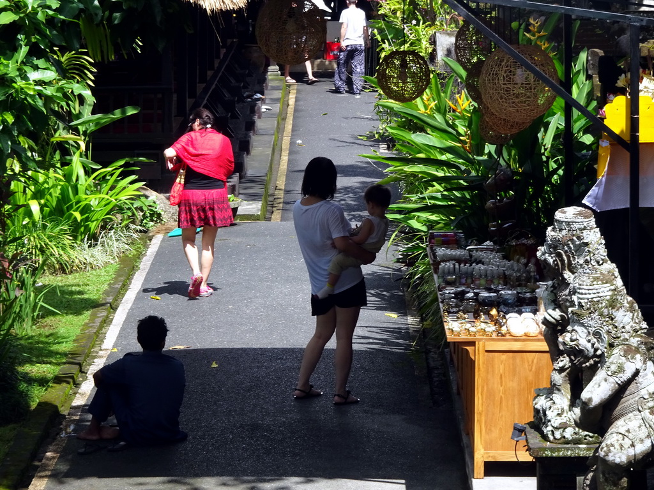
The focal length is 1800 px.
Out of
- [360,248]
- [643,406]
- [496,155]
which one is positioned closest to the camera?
[643,406]

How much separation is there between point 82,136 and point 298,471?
1152 centimetres

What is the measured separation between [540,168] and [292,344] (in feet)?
8.05

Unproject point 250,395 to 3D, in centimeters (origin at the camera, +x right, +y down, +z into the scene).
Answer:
(-53, 105, 1260)

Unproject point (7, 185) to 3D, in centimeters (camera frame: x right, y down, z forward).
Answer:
(-222, -42, 1254)

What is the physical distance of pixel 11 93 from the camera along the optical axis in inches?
383

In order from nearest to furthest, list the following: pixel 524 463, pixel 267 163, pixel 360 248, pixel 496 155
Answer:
1. pixel 524 463
2. pixel 360 248
3. pixel 496 155
4. pixel 267 163

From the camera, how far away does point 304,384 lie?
12.3m

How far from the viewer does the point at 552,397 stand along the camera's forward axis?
7316 mm

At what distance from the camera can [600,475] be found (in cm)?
666

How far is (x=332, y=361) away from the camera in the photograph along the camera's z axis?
45.9ft

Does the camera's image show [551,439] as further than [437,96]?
No

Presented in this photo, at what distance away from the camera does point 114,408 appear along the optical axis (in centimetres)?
1095

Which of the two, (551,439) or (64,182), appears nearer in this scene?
(551,439)

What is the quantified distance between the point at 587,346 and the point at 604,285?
0.24 meters

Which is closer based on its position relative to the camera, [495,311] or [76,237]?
[495,311]

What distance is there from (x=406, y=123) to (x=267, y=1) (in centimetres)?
1098

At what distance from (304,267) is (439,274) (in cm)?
752

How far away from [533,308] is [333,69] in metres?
37.2

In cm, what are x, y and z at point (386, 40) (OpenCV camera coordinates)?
(100, -348, 3062)

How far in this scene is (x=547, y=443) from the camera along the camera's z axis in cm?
728

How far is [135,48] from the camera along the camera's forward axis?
2370 cm

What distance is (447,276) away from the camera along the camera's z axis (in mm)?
11352
